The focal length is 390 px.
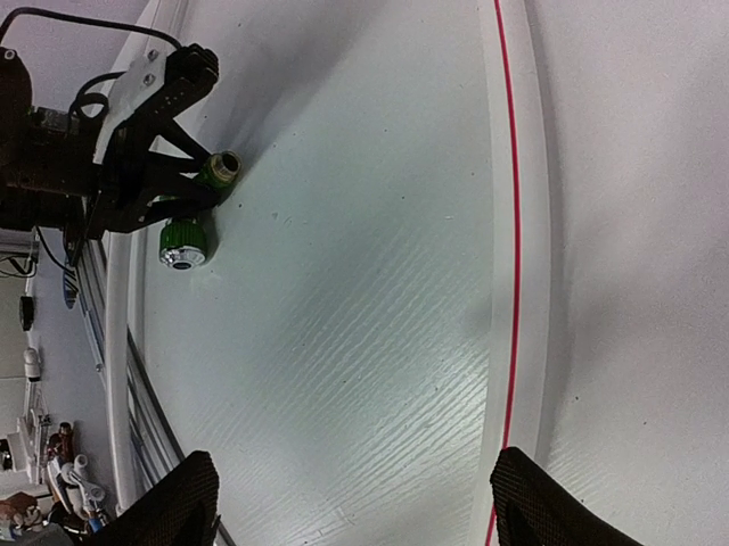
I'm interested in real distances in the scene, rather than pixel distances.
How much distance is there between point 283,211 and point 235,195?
57 mm

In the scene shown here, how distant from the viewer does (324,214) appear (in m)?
0.244

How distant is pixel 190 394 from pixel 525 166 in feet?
1.038

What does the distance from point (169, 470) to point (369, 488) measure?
23.2 cm

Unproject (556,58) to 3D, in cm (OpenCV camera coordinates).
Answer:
(10.5, -11.3, 16.6)

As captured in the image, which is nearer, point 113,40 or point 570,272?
point 570,272

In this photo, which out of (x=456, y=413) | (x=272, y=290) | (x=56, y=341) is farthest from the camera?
(x=56, y=341)

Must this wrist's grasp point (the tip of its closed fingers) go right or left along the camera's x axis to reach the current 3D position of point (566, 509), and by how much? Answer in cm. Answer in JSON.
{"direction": "right", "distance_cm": 4.1}

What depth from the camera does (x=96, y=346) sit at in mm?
425

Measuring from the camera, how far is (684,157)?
13.2cm

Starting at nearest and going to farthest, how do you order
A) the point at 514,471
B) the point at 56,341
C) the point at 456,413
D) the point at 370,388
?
the point at 514,471 → the point at 456,413 → the point at 370,388 → the point at 56,341

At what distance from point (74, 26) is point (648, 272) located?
773mm

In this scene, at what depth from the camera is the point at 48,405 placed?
24.95 inches

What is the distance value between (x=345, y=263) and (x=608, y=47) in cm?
19.4

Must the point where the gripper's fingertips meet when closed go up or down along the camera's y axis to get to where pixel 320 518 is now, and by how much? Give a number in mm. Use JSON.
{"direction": "down", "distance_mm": 119}

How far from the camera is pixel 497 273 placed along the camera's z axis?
18.1 centimetres

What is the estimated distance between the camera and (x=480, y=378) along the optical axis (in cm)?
18.6

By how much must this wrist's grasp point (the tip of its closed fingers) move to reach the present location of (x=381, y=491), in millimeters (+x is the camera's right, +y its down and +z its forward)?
(13, 81, 119)

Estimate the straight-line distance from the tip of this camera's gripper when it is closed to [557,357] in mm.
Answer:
117

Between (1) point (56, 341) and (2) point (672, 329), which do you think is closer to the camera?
(2) point (672, 329)

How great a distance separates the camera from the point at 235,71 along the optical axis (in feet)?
1.011

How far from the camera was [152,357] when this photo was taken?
0.362 meters

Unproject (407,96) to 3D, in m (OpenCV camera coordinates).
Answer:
(0.030, -0.105, 0.214)

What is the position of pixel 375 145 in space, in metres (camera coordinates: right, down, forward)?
(0.011, -0.077, 0.225)

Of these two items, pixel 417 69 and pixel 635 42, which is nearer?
pixel 635 42

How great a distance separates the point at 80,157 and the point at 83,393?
43.9 cm

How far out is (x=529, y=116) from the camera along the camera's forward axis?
0.175 m
